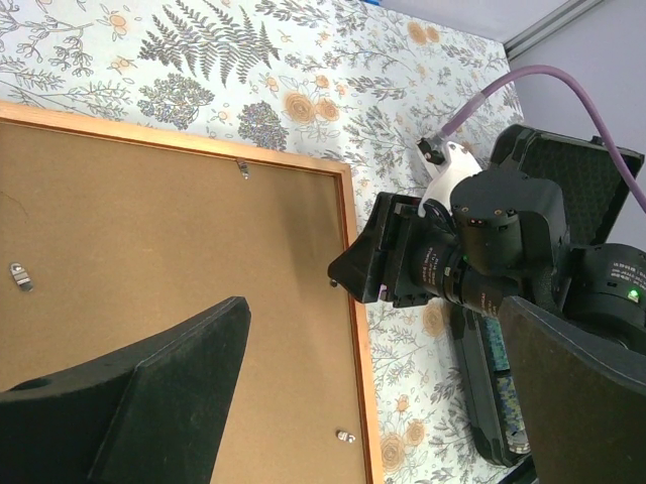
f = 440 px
1. How far to the left or right of where the gripper is pointing is the board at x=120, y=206 (metres)? Reply in plain English.
Just about 0.224 m left.
2. How far must the jaws travel forward to reach the level of the board (metres)? Reply in plain English.
It's 0.183 m.
